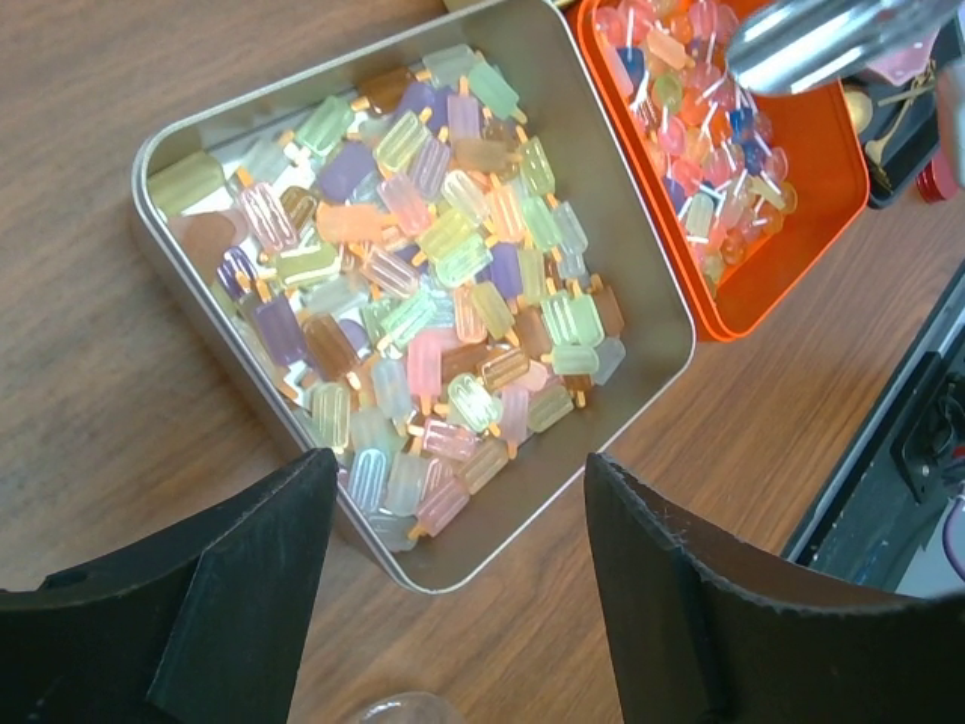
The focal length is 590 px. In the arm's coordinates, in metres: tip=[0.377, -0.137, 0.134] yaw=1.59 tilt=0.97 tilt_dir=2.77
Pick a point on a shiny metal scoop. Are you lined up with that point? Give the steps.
Shiny metal scoop: at (795, 46)
Spot straight below the gripper: (337, 431)
Gap right in the image ≈ 0.235 m
Gap up in the image ≈ 0.208 m
Image right, in the arm's axes = (cos(yaw), sin(yaw)) = (cos(1.59), sin(1.59)) = (-0.019, 1.000)
Image up, in the arm's axes = (-sin(yaw), cos(yaw)) = (-1.000, -0.019)
Move = gap right × image right + gap up × image up = 0.235 × (-0.019, 1.000) + 0.208 × (-1.000, -0.019) = (-0.212, 0.231) m
Target = tip + move = (0.377, -0.137) + (-0.212, 0.231) = (0.165, 0.094) m
Distance to move = √((-0.212)² + 0.231²) = 0.314 m
Lined up (within 0.02 m)? 0.314 ≥ 0.02, so no
